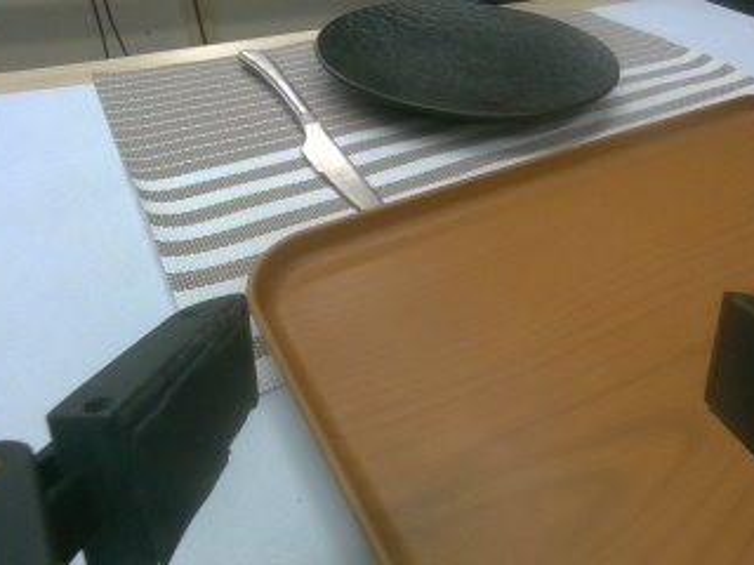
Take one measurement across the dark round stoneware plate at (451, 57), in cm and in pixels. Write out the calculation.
Physical size: about 20.1 cm
Edges: (319, 38), (616, 81)
Size in the image = sqrt((616 - 319)^2 + (81 - 38)^2) = 300 px
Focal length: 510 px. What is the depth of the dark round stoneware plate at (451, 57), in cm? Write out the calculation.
Depth = focal length * physical size / size in the image = 510 * 20.1 / 300 = 34.2 cm
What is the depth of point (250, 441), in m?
0.162
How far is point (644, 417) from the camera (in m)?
0.174
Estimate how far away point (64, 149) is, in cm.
27.3
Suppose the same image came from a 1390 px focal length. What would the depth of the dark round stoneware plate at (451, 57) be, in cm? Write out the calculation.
Depth = focal length * physical size / size in the image = 1390 * 20.1 / 300 = 93.1 cm
